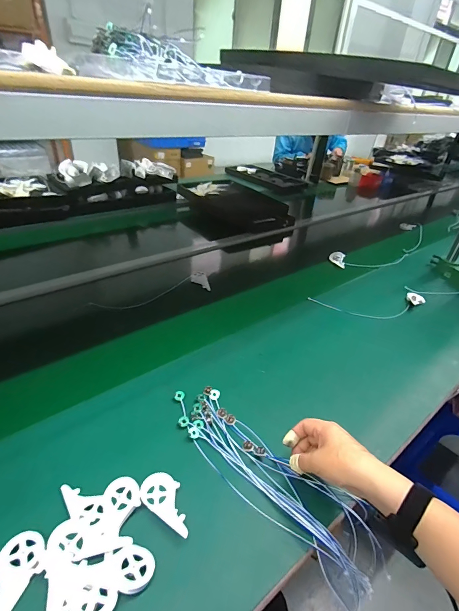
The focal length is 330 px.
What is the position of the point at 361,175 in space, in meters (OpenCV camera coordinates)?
(0.795, -0.779, 1.999)

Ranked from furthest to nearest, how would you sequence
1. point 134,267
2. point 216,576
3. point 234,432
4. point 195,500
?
point 134,267 > point 234,432 > point 195,500 > point 216,576

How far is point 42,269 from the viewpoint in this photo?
4.266 ft

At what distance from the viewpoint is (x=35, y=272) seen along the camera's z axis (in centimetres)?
129.0

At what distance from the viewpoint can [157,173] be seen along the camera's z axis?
1.444m

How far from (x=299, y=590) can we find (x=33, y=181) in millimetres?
1674

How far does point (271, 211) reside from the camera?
1450 mm

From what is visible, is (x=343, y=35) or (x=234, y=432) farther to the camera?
(x=343, y=35)

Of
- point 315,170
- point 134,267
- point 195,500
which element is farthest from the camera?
point 315,170

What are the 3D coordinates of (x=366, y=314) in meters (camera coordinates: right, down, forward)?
(0.362, 0.027, 0.854)

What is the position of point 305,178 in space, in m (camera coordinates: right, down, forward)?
(0.456, -0.755, 1.997)

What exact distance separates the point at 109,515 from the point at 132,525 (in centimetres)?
3.1

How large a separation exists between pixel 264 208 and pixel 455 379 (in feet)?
3.500

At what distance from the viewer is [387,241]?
131.9 centimetres

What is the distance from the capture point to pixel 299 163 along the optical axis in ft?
6.660

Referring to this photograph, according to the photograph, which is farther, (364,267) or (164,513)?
(364,267)

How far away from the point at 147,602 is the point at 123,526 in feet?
0.273

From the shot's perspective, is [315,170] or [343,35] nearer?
[343,35]

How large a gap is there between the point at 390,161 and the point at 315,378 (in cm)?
233.7

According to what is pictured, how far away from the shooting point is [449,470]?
1.272m

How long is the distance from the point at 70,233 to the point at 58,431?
99.5 cm

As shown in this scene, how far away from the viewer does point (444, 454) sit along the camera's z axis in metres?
1.293

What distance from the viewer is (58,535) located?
37.9 cm
